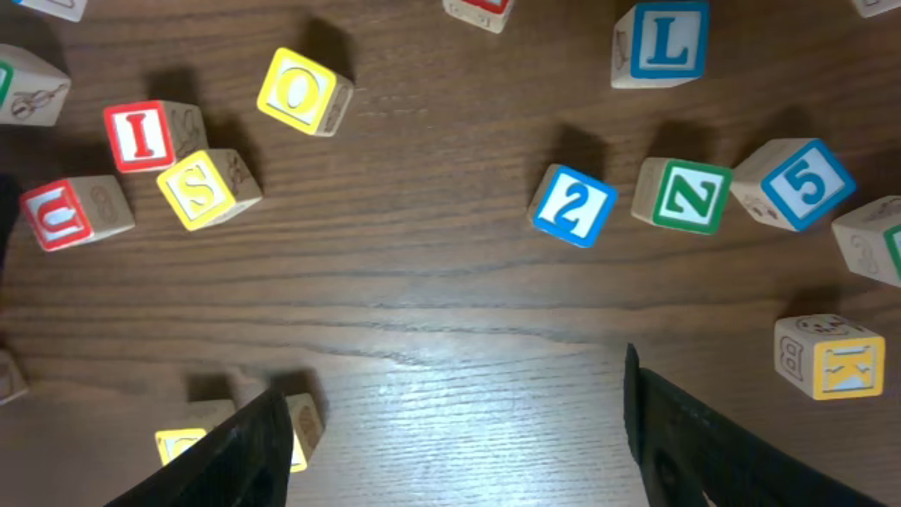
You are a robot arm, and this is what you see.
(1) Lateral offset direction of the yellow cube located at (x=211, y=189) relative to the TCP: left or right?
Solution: Left.
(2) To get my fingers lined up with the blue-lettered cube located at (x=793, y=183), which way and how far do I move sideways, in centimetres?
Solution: 15.0cm to the right.
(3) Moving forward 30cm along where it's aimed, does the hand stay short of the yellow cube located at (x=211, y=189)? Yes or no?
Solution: No.
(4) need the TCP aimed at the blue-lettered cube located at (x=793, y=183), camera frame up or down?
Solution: Up.
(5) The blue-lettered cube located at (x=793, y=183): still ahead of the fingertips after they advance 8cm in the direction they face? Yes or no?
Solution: Yes.
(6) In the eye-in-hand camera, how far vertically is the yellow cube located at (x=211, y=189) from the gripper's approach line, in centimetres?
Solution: 0.8cm up.
